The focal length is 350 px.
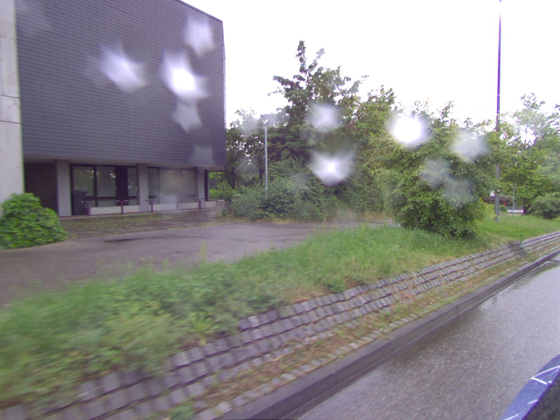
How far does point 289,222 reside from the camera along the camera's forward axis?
13.2 m

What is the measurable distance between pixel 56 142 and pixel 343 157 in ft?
42.6

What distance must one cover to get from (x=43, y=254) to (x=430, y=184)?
8.59 m

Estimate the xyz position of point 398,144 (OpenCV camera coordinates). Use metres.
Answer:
(3.11, -1.67, 9.31)

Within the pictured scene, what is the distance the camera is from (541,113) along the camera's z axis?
138 feet

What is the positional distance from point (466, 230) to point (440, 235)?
1.40 meters

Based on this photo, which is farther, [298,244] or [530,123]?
[530,123]

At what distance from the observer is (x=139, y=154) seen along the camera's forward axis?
15.3 meters

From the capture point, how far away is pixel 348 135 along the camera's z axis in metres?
15.7

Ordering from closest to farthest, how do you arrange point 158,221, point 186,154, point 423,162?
point 423,162
point 158,221
point 186,154

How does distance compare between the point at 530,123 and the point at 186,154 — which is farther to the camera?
the point at 530,123

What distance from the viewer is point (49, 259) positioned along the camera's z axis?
5.44 metres

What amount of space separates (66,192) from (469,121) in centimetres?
1522

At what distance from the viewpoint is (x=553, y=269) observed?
872 centimetres

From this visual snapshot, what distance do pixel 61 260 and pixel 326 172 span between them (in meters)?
12.2

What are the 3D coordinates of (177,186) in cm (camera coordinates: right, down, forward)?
(-653, -142, 2175)

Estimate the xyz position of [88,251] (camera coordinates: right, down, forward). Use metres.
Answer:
(-3.56, 0.73, 6.30)

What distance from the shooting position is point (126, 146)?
1475 centimetres

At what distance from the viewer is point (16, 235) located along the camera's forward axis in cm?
670

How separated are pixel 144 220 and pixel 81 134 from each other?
14.2ft

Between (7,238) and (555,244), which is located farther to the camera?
(555,244)

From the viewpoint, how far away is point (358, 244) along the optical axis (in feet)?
19.9

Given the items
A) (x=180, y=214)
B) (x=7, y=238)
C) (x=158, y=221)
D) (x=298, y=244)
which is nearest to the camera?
(x=298, y=244)
